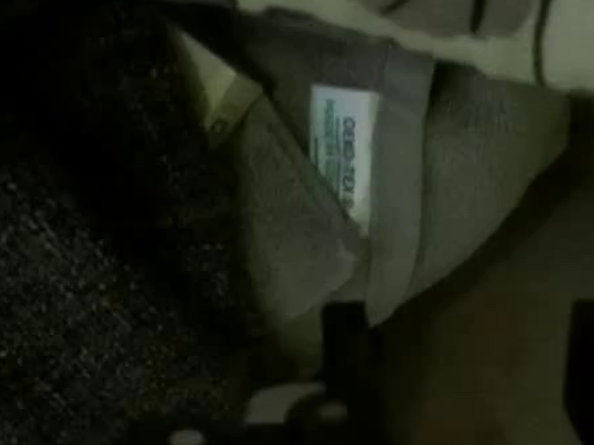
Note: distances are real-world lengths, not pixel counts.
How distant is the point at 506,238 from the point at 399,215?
0.084 meters

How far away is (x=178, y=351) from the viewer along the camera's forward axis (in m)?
0.314

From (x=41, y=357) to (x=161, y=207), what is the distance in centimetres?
6.1

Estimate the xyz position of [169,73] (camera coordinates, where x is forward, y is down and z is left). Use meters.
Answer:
(0.318, -0.048, 0.041)

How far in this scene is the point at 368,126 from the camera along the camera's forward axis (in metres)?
0.324

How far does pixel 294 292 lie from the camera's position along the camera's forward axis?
13.48 inches

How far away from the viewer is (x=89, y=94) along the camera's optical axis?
1.031ft

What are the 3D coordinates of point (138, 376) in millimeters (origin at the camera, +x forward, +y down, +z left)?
(312, 50, 51)

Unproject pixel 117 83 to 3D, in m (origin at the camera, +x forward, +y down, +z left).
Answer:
(0.314, -0.045, 0.058)

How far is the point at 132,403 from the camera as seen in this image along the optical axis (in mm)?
315

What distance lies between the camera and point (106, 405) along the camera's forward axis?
0.312 m

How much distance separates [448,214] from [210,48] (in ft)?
0.326

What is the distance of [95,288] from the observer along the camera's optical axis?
0.298 m

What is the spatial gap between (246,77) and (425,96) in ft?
0.197

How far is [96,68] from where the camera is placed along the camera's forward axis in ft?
1.026

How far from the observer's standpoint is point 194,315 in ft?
1.052

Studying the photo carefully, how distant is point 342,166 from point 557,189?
0.324ft

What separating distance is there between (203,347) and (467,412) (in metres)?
0.165
